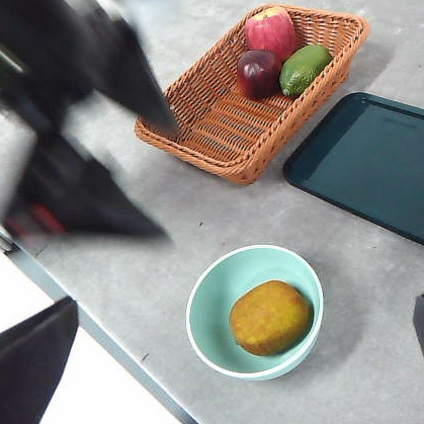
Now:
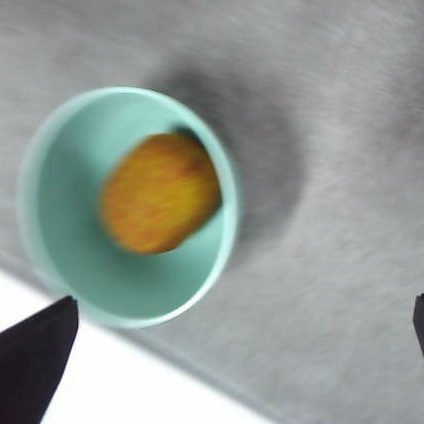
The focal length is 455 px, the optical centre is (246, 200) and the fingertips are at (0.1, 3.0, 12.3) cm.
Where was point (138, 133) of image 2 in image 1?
[263, 279]
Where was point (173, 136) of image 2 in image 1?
[287, 284]
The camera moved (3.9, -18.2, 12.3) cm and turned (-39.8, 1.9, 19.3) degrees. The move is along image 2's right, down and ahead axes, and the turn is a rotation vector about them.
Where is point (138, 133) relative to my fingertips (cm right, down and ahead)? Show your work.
In image 1: (263, 279)
Lens distortion: small
Without the rotation = (263, 279) rotated by (39.8, -1.9, -19.3) degrees = (217, -64)
Disparity in y = -64 − 133 = -197 px
Pixels from centre = -64 − 200 = -264 px
Depth = (focal length × move down − pixels from centre × move ahead) / disparity = (455 × (-18.2) − (-264) × 12.3) / (-197) = (-8281 − (-3247.2)) / (-197) = -5033.8 / (-197) = 25.6 cm
Right of the camera = (x − centre x) × depth / focal length = (138 − 246) × 25.6 / 455 = -6.1 cm
Down from the camera = (y − centre y) × depth / focal length = (133 − 200) × 25.6 / 455 = -3.8 cm
From the fingertips = (right, down, depth) − fingertips = (-6.1, -3.8, 25.6) − (0.1, 3.0, 12.3) = (-6.2, -6.8, 13.3) cm
Is that point where the fingertips would close? no
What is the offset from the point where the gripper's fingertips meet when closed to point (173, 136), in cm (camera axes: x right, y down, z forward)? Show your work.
In image 1: (287, 284)
Lens distortion: small
Without the rotation = (287, 284) rotated by (39.8, -1.9, -19.3) degrees = (245, -68)
Disparity in y = -68 − 136 = -204 px
Pixels from centre = -68 − 200 = -268 px
Depth = (focal length × move down − pixels from centre × move ahead) / disparity = (455 × (-18.2) − (-268) × 12.3) / (-204) = (-8281 − (-3296.4)) / (-204) = -4984.6 / (-204) = 24.4 cm
Right of the camera = (x − centre x) × depth / focal length = (173 − 246) × 24.4 / 455 = -3.9 cm
Down from the camera = (y − centre y) × depth / focal length = (136 − 200) × 24.4 / 455 = -3.4 cm
From the fingertips = (right, down, depth) − fingertips = (-3.9, -3.4, 24.4) − (0.1, 3.0, 12.3) = (-4.0, -6.4, 12.1) cm
Is that point where the fingertips would close? no
